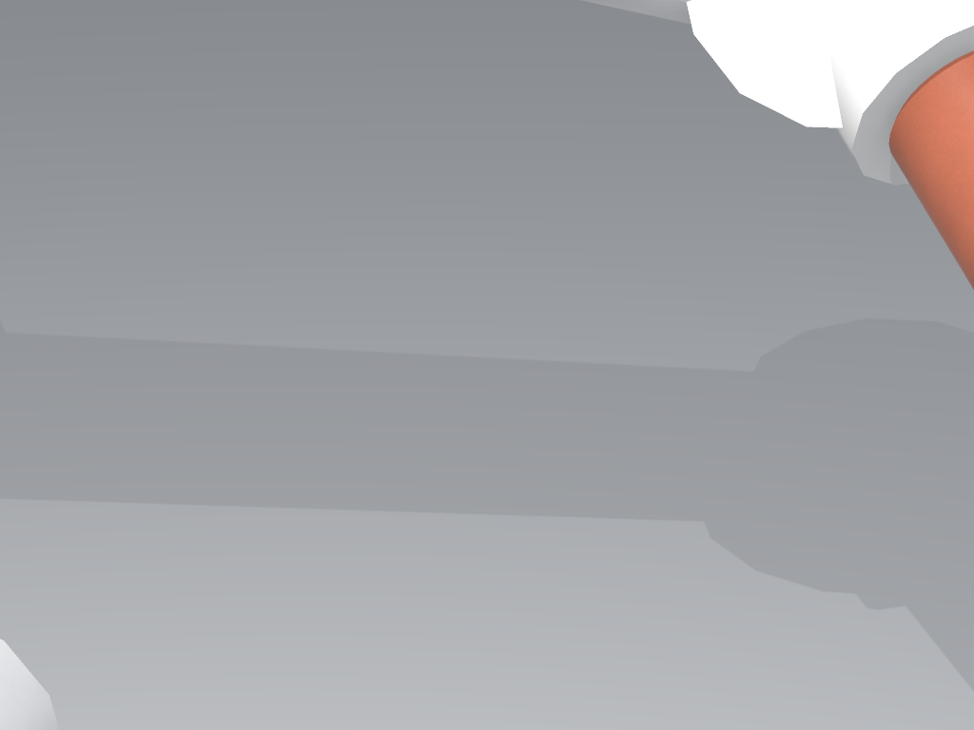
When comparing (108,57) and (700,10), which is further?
(108,57)

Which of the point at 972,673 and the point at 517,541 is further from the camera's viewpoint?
the point at 517,541

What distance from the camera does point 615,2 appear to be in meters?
0.876

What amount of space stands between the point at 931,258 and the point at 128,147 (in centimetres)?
68.2

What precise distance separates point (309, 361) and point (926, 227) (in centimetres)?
51.8

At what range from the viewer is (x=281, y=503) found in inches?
59.21

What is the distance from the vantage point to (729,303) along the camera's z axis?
1.853 meters

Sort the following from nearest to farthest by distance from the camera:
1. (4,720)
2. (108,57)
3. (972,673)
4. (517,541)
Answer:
(4,720), (972,673), (517,541), (108,57)

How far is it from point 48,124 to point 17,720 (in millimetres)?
1518

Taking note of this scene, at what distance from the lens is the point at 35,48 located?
2.688 m

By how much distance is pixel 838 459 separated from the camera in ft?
5.127

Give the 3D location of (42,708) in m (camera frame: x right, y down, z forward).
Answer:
(-0.142, 0.110, 0.922)

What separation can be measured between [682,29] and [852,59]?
1905 millimetres

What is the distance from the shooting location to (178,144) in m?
2.300

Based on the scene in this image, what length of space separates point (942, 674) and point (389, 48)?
1.484 meters

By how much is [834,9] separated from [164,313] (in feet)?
3.388

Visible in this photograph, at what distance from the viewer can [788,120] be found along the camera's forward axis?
2.368 meters

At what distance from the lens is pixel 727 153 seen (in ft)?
7.400

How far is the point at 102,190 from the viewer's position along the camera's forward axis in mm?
2157

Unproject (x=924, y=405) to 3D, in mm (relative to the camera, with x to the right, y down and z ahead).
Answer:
(250, 23, 1651)

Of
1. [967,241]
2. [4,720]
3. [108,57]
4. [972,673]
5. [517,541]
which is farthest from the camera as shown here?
[108,57]

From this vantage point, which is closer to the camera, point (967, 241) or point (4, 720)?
point (967, 241)

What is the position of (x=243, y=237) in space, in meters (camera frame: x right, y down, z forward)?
(-0.170, -0.090, 2.023)
